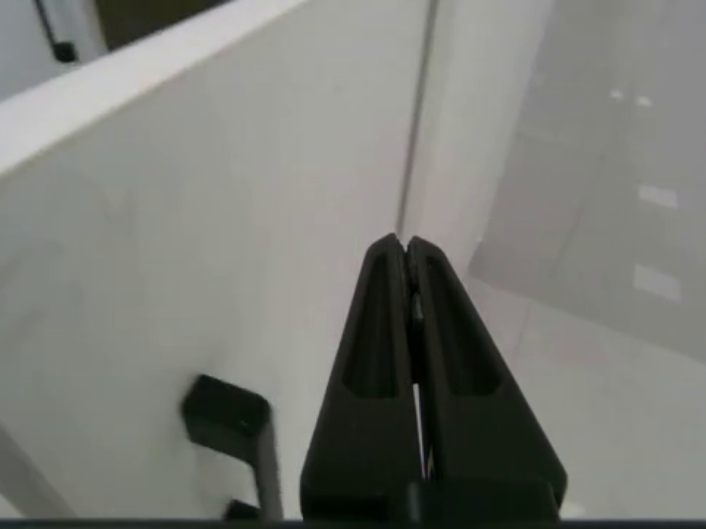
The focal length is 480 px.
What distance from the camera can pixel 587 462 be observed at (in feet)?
2.625

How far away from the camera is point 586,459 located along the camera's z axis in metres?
0.805

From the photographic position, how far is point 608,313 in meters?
1.024

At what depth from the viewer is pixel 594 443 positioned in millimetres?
827

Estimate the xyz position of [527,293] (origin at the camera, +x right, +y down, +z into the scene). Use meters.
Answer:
(0.402, 0.067, 1.082)

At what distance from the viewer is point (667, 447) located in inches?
32.16

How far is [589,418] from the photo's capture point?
0.868 metres

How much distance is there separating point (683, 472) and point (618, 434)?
108 millimetres

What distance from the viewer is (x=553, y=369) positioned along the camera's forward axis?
0.935m

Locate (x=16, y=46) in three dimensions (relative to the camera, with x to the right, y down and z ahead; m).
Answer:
(-0.439, -0.287, 0.649)

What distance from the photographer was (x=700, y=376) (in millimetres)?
902

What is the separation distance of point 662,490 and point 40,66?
1116 mm

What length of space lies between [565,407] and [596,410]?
0.055m

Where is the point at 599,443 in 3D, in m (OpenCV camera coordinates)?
(0.437, 0.316, 0.826)

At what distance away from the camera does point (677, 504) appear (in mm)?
761
